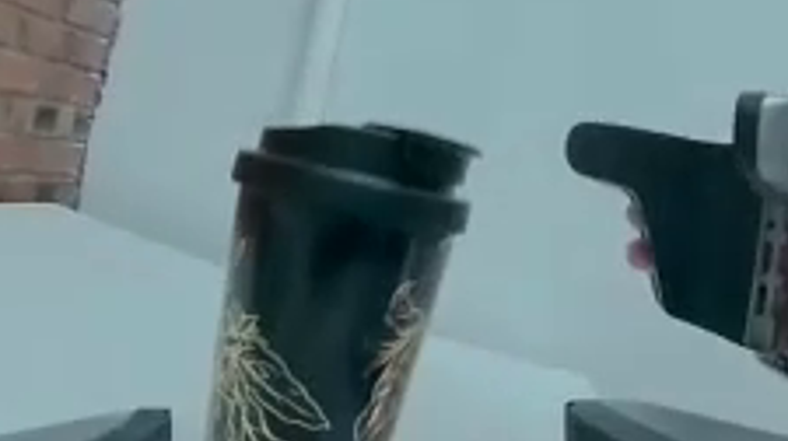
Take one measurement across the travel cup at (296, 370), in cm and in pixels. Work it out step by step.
Physical size ~ 6.5 cm
Opposite edges: (215, 362), (407, 382)
Apparent size = sqrt((407 - 215)**2 + (382 - 362)**2) = 193 px
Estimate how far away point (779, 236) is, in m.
0.195
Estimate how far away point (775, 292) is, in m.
0.193
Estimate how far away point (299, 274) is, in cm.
15.6
